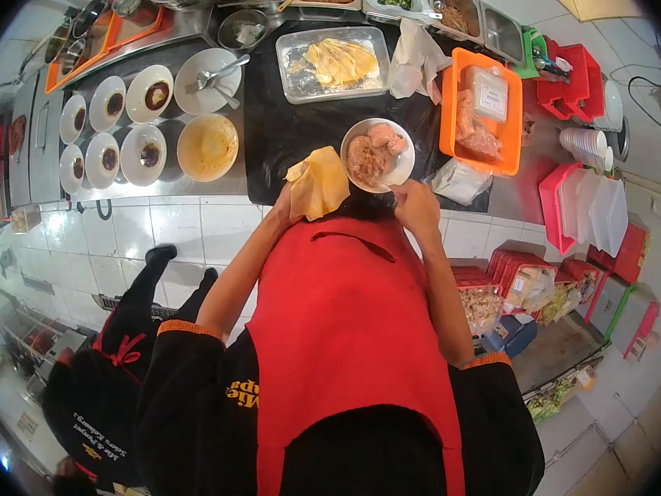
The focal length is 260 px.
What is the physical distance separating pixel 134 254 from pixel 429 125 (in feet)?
6.329

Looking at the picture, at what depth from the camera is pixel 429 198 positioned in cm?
46.0

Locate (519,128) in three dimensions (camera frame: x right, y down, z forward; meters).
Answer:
(0.500, -0.318, 0.479)

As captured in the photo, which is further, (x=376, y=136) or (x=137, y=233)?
(x=137, y=233)

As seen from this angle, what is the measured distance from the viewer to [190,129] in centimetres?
49.2

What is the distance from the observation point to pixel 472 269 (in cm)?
172.9

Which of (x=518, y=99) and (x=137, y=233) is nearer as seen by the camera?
(x=518, y=99)

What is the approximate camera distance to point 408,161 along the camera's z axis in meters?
0.549

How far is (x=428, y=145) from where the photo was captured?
0.577 metres

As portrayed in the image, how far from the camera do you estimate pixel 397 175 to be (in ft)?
1.855

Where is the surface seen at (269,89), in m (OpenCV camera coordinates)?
(-0.143, -0.370, 0.501)

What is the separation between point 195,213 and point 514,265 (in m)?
2.243

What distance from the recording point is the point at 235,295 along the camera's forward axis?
0.445 metres

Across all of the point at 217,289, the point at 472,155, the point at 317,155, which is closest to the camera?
the point at 217,289

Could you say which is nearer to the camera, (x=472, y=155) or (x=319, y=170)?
(x=319, y=170)

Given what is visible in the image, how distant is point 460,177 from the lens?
53.1 cm

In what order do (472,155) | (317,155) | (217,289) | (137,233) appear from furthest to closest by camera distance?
(137,233) > (472,155) > (317,155) > (217,289)

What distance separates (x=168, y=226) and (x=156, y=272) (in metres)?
0.348

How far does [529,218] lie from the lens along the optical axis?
0.678 m

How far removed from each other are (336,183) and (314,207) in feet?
0.225

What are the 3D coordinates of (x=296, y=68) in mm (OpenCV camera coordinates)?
(-79, -417, 482)

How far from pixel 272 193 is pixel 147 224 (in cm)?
136.9

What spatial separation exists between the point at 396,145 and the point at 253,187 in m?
0.352
